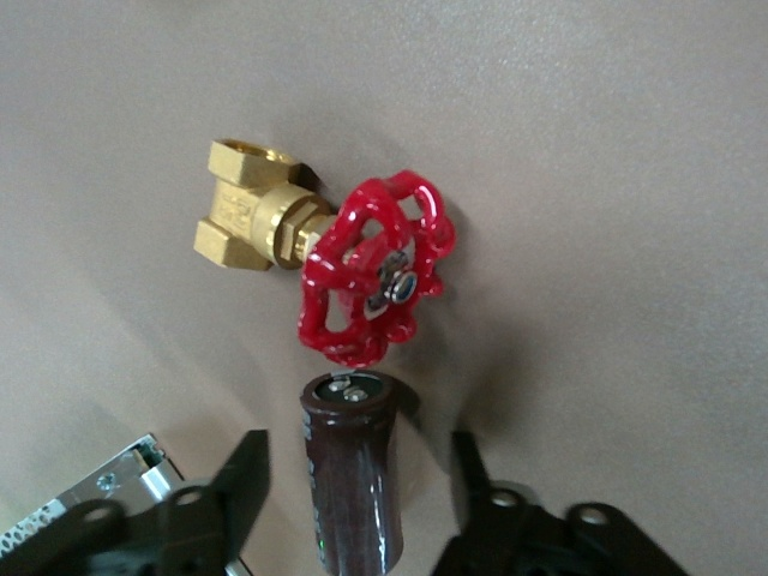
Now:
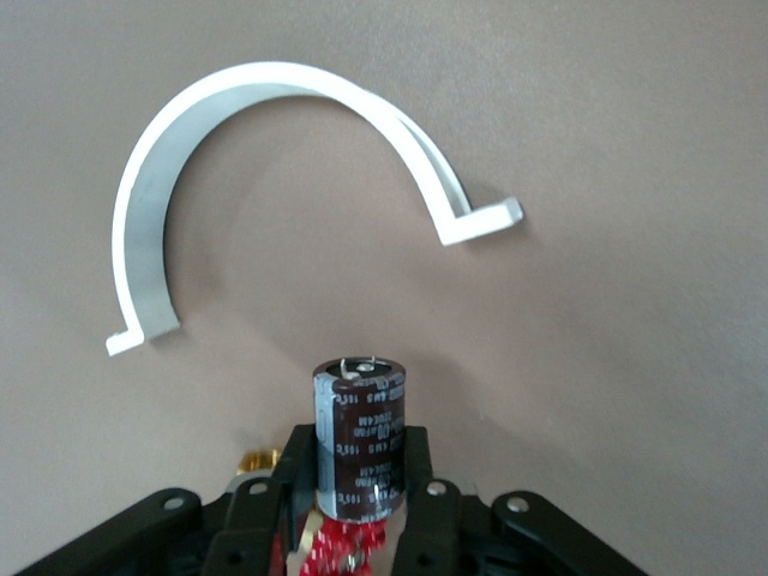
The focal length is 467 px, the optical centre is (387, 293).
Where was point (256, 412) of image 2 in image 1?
[252, 82]
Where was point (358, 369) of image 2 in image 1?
moved
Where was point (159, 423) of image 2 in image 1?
[98, 117]
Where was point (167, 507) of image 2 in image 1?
on the gripper
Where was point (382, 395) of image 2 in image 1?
moved
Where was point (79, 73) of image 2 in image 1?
out of view
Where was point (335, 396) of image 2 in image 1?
moved
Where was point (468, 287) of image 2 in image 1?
out of view
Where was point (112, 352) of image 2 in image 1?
out of view
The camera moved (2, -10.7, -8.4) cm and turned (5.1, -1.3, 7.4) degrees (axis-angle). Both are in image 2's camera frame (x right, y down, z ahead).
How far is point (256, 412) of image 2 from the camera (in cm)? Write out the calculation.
Same point in image 1: (252, 82)
Lens distortion: small
Corrected for the turn = (252, 82) rotated by (-5.1, 1.3, -7.4) degrees = (245, 149)
Parallax in y = 149 - 412 = -263 px
Pixels from centre = 149 - 293 = -144 px
Depth = (focal length * move down - pixels from centre * move ahead) / parallax = (467 * (-10.7) - (-144) * (-8.4)) / (-263) = (-4996.9 - 1209.6) / (-263) = -6206.5 / (-263) = 23.6 cm
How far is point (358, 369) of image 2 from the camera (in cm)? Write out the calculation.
Same point in image 1: it moved, so can't triangulate
Depth: about 15.1 cm
